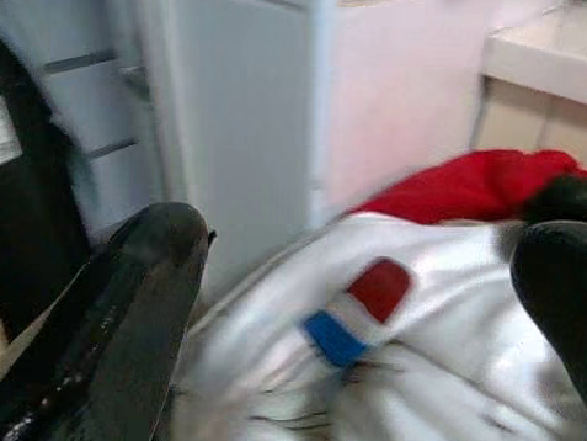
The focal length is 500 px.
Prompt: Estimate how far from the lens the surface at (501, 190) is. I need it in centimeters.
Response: It's about 28.5 cm away.

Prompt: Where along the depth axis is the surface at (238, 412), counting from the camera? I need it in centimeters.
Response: It's 22.2 cm away.

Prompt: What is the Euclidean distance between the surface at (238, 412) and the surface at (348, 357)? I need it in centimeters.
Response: Looks like 5.9 cm.

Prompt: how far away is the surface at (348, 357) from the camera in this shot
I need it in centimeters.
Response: 20.0 cm, roughly.

